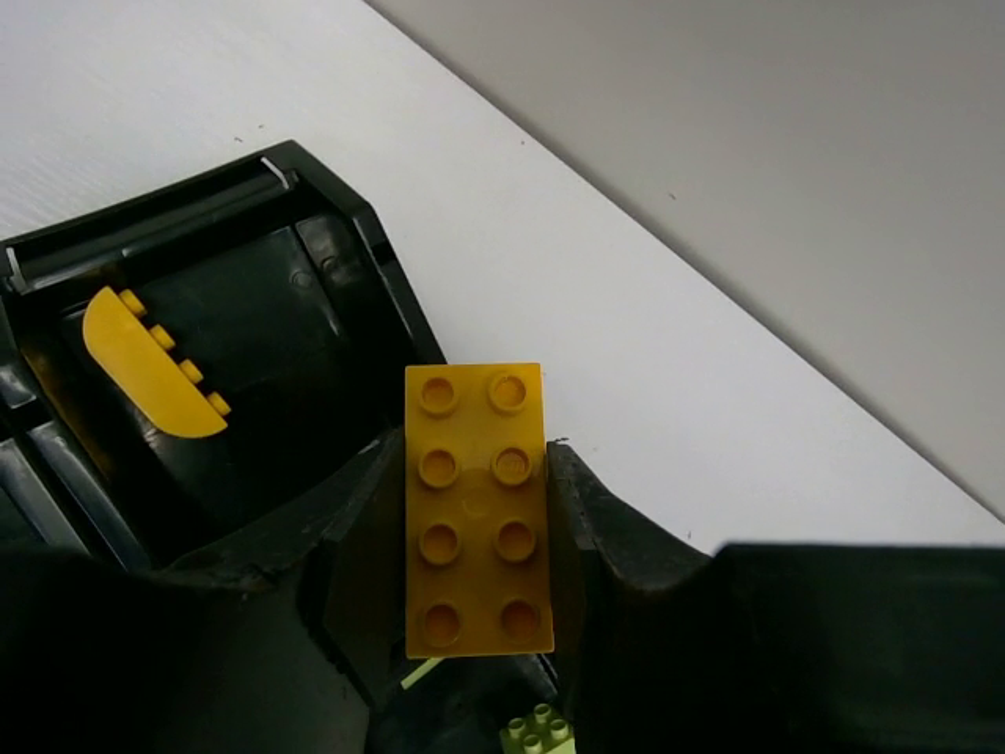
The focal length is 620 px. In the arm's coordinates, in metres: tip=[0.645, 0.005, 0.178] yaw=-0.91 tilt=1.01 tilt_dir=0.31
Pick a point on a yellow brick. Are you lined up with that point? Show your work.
Yellow brick: pixel (476, 522)
Where the gripper would land if lowered straight down: (477, 451)
Error right in the image ≈ -0.008 m
Error up in the image ≈ -0.014 m
Image right, in the arm's axes = (cos(yaw), sin(yaw)) = (cos(-0.91), sin(-0.91)) = (0.614, -0.790)
Image up, in the arm's axes = (-sin(yaw), cos(yaw)) = (0.790, 0.614)
Move = error right × image right + error up × image up = -0.008 × (0.614, -0.790) + (-0.014) × (0.790, 0.614) = (-0.016, -0.002) m
New position = tip + move = (0.645, 0.005) + (-0.016, -0.002) = (0.629, 0.003) m
Length of the move = √((-0.016)² + (-0.002)²) = 0.016 m
Lined up (within 0.02 m)? 0.016 < 0.02, so yes
